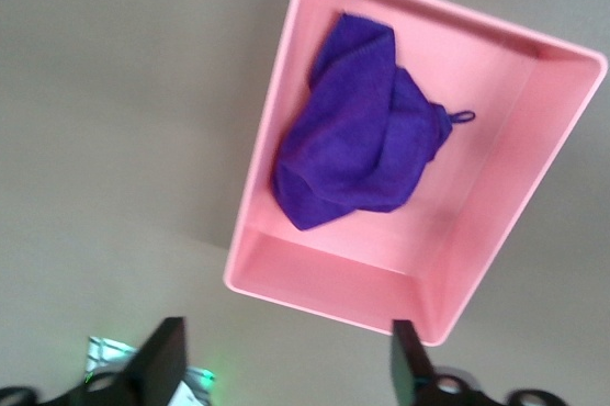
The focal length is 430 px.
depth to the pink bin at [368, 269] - 20.8 in
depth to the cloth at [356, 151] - 17.2 in
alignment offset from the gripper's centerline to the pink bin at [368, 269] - right 2.9 in, down 3.6 in
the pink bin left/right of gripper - right
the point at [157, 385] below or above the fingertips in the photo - below
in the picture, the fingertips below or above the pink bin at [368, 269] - below
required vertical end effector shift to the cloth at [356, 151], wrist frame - up 2.2 in
